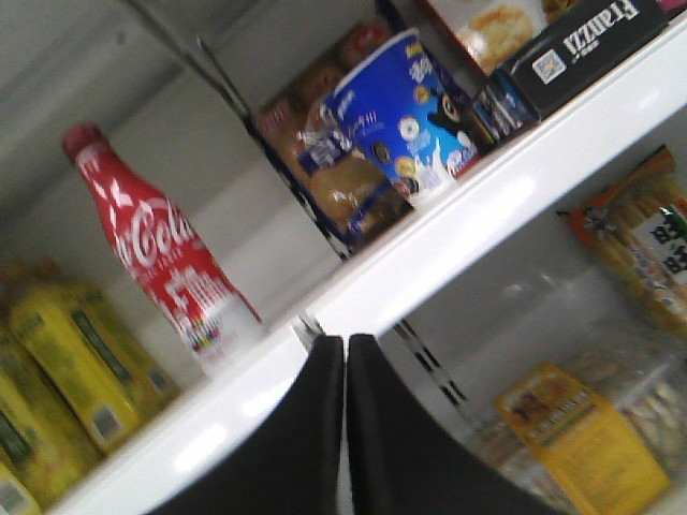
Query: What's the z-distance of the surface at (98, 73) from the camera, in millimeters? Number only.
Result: 508
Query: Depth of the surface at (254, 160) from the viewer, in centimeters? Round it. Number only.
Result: 64
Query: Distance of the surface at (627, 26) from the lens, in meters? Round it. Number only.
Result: 0.28
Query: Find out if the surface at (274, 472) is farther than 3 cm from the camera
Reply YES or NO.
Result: YES
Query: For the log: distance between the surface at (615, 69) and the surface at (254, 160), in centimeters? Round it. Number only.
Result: 45
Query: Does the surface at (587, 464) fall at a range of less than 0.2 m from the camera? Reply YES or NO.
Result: NO
